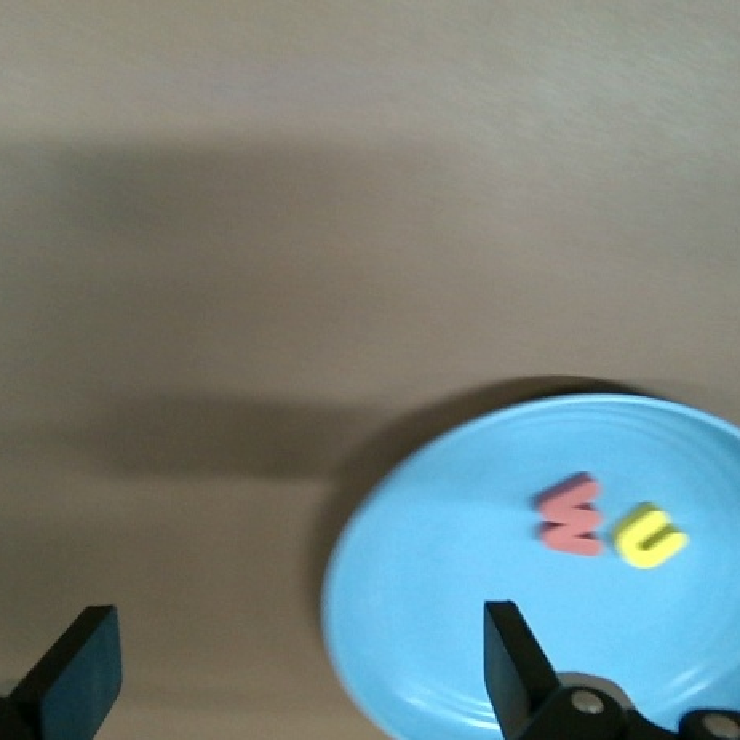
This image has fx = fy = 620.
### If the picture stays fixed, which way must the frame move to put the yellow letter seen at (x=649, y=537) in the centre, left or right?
right

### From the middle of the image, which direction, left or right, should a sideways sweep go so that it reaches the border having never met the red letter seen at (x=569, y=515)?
left

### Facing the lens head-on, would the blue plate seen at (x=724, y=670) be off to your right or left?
left

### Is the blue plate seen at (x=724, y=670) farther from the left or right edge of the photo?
left

